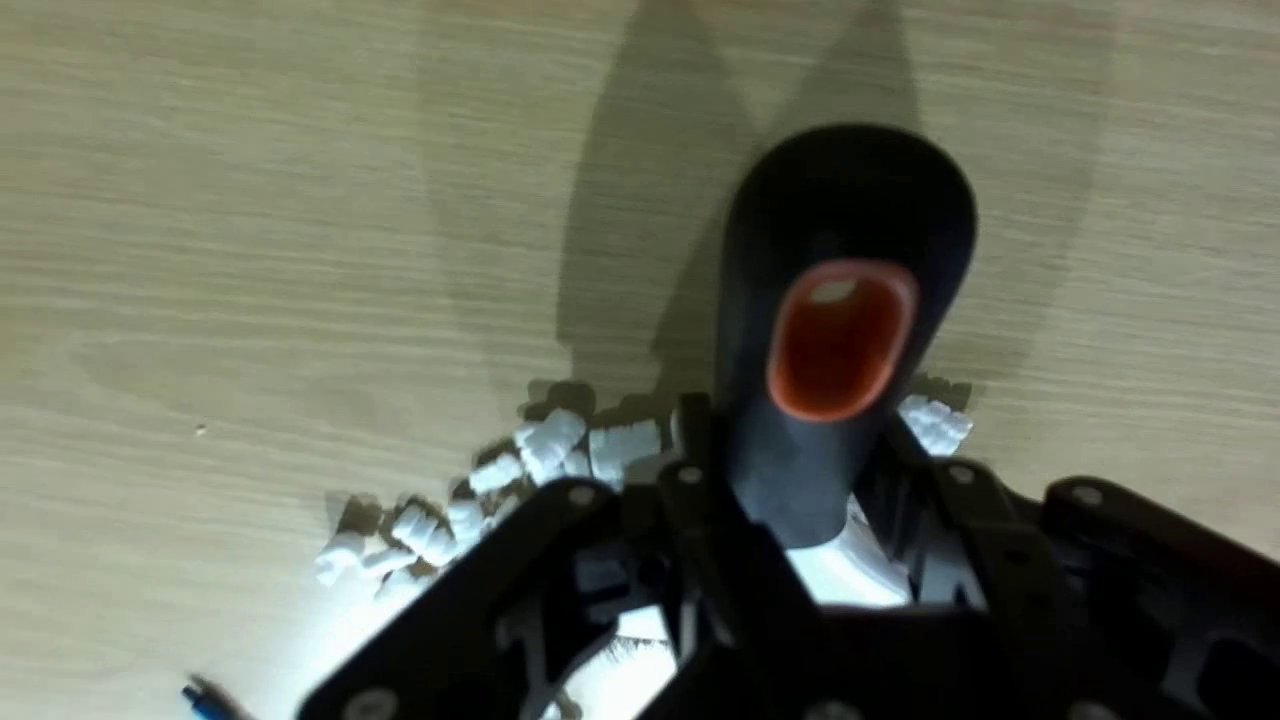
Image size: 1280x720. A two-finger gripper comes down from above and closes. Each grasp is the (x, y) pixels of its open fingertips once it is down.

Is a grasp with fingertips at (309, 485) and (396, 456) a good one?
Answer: No

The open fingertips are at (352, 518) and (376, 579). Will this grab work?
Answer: Yes

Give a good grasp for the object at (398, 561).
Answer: [[322, 505], [396, 598]]

